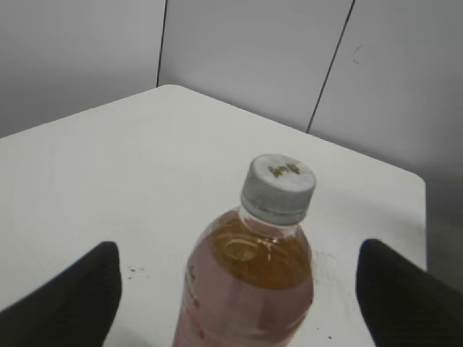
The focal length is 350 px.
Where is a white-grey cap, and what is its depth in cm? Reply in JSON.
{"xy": [278, 187], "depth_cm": 14.3}
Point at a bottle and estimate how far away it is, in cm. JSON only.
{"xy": [248, 287], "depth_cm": 15.1}
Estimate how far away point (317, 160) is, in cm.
63.5
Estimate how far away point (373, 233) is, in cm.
48.3
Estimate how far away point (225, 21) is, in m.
0.772
